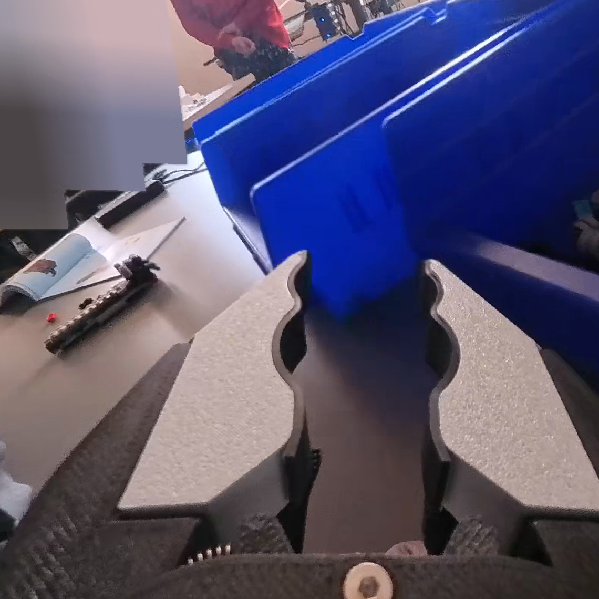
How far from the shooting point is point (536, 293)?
142 mm

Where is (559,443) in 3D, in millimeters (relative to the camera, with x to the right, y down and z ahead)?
(46, 25, 67)

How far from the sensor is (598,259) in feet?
0.583

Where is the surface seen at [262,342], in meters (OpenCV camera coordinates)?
(-0.007, 0.010, 0.097)

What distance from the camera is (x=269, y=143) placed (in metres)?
0.391

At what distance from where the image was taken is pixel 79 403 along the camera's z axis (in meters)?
0.366

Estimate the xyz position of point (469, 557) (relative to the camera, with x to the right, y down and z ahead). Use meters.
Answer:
(0.024, 0.035, 0.054)

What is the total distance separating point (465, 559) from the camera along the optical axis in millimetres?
51

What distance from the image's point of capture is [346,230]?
0.229 meters

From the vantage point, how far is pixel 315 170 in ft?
0.676

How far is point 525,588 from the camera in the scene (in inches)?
1.85

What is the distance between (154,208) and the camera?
0.784 meters
